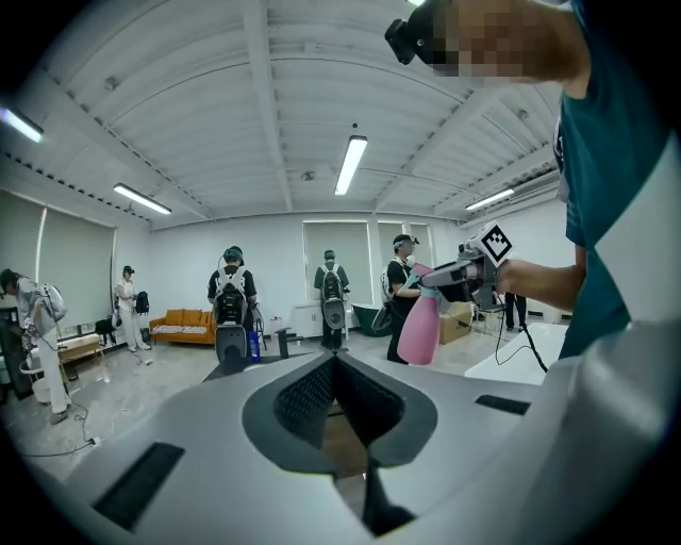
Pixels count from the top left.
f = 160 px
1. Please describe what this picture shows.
A fisheye view from a gripper shows a bright white room in which several people wearing headgear, some with backpacks, are standing, while a person in a teal shirt works close to the camera on the right.
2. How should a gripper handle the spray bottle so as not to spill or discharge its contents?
It should hold the bottle upright and firmly around its body, without pressing the trigger.
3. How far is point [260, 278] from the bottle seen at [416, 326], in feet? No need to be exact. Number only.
12
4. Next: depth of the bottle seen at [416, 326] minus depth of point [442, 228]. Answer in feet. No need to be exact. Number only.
-13
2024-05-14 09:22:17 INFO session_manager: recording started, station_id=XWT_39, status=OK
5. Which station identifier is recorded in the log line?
XWT_39
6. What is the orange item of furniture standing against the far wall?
It is a sofa.
